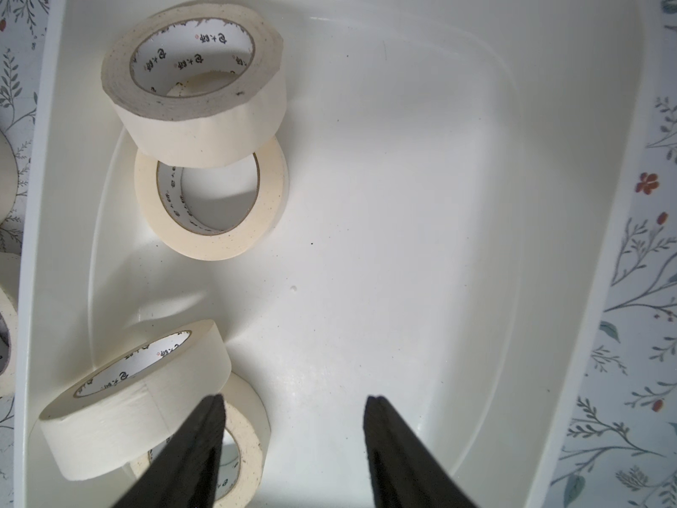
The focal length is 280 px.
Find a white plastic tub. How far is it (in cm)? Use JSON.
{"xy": [420, 286], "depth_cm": 25.0}
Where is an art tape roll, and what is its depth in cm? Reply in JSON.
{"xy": [209, 45], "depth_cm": 21.2}
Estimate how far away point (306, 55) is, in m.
0.240
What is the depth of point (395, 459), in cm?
6.7
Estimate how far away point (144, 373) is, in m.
0.180
